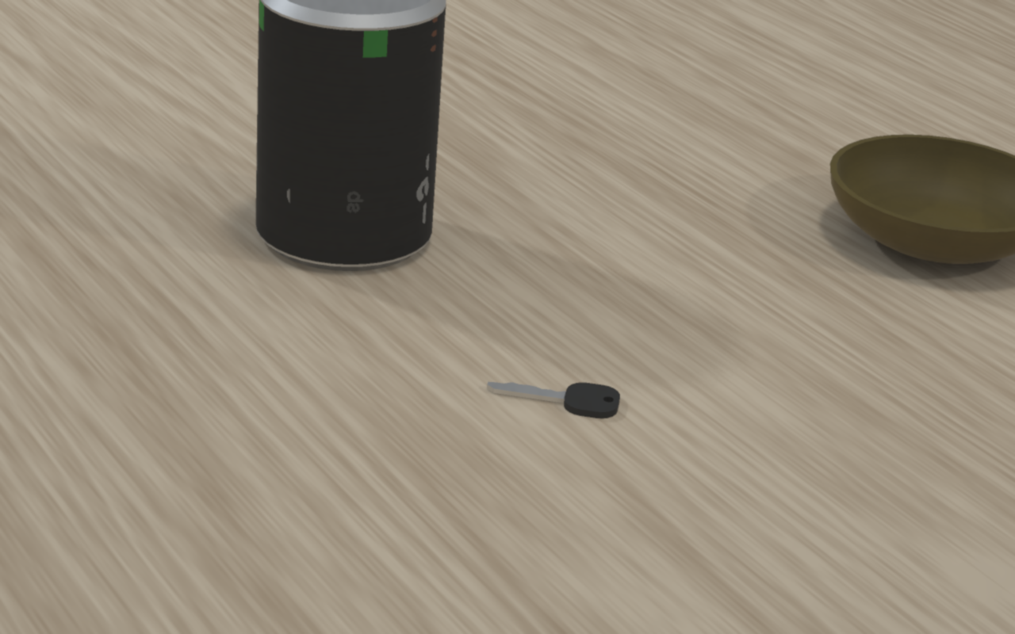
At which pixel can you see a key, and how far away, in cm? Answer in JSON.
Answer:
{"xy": [572, 398], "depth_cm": 72.1}

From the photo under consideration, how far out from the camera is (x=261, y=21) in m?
0.774

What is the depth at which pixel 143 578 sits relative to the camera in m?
0.610

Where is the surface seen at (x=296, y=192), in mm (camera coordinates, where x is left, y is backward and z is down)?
(84, -787, -50)

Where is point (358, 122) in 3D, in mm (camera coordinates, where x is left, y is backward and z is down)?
(58, -768, -76)

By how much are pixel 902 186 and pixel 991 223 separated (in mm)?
44

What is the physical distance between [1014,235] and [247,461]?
1.129 feet

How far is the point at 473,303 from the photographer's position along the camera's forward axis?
2.579 ft

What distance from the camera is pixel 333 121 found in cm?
76.8

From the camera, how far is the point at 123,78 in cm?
96.8

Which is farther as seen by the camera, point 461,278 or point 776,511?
point 461,278

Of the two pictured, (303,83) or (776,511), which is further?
(303,83)

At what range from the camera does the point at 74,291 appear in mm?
771

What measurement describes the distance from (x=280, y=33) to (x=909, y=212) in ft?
0.992

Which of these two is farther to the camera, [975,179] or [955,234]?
[975,179]

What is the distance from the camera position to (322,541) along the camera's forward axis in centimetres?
63.4

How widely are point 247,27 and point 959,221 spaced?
392 mm

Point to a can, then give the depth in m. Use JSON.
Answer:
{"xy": [347, 129], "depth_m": 0.769}

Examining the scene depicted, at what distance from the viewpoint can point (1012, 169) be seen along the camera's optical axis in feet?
2.913
